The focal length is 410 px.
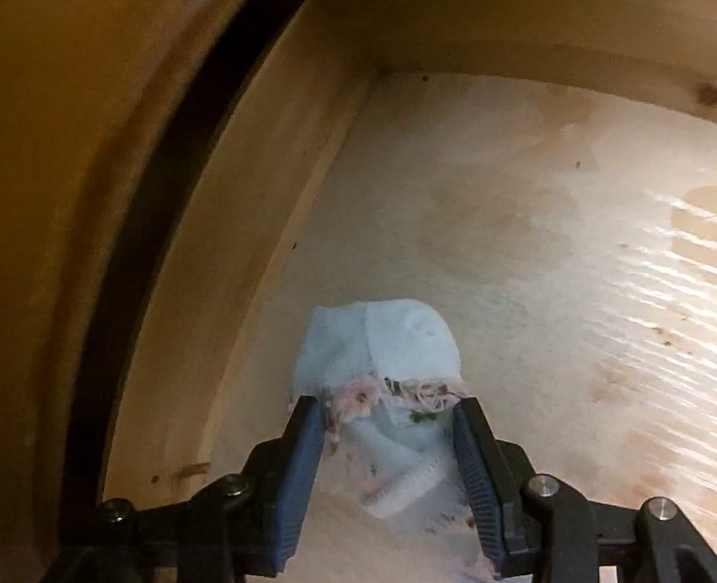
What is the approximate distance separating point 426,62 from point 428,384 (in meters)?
0.131

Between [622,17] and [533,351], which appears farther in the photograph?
[533,351]

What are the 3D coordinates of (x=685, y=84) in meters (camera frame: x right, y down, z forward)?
(0.100, -0.066, 0.085)

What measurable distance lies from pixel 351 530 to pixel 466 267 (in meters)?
0.128

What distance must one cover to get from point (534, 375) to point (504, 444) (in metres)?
0.056

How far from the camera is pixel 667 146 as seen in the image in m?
0.108

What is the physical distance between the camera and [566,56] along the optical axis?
0.352 ft

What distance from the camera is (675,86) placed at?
0.293 feet

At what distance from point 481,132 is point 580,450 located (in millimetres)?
125

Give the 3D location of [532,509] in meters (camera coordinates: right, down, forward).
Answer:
(0.031, 0.040, 0.062)

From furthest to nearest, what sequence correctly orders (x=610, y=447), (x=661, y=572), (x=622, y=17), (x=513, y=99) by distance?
1. (x=513, y=99)
2. (x=610, y=447)
3. (x=622, y=17)
4. (x=661, y=572)

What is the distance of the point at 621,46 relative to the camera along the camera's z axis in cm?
8.8

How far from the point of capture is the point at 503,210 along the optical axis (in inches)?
5.60

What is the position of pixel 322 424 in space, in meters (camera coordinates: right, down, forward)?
(-0.010, 0.036, 0.108)

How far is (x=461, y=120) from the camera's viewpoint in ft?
0.504

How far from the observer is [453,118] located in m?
0.156

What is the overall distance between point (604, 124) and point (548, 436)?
0.379 feet

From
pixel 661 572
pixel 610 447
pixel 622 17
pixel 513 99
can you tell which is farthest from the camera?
pixel 513 99

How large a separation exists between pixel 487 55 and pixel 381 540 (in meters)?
0.204

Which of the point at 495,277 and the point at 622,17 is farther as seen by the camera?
the point at 495,277

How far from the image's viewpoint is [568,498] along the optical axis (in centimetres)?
6.0

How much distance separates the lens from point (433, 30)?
127 millimetres
